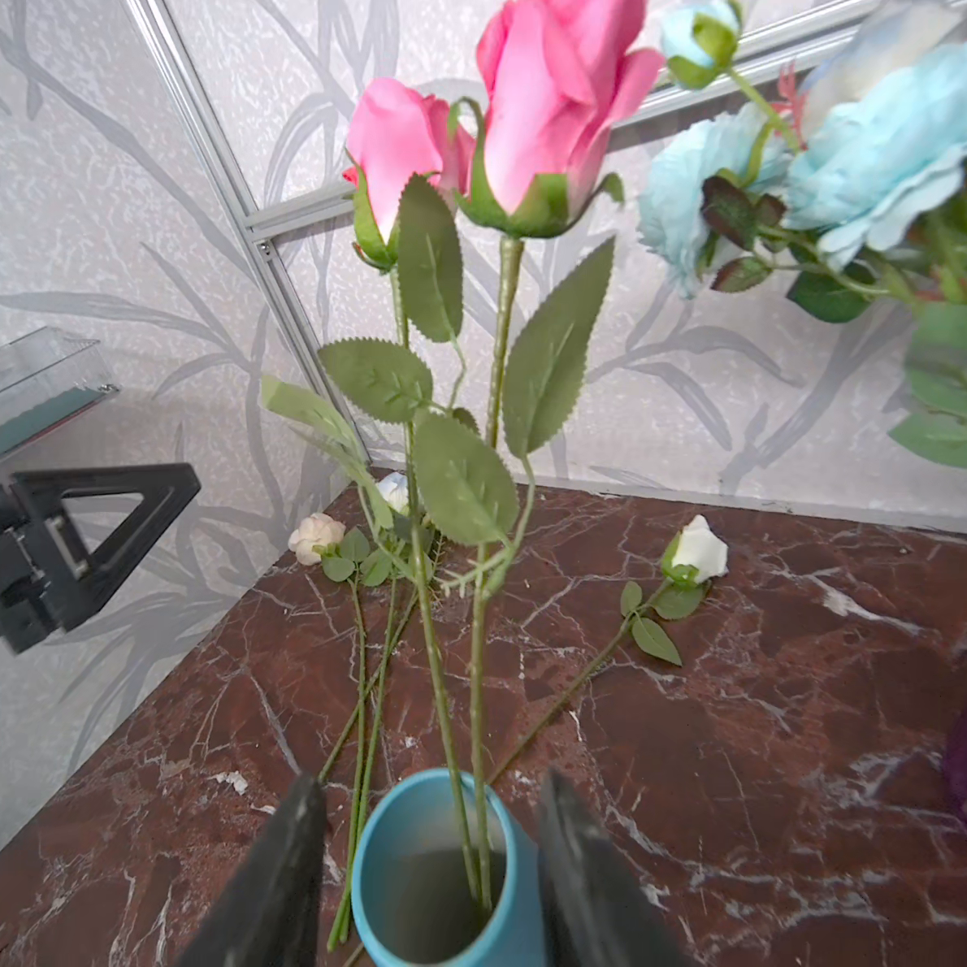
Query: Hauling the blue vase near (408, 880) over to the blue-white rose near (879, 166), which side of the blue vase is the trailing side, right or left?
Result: left
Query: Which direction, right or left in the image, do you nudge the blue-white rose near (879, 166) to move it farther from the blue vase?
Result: right
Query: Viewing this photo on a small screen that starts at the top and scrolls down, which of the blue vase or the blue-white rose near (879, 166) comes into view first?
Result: the blue-white rose
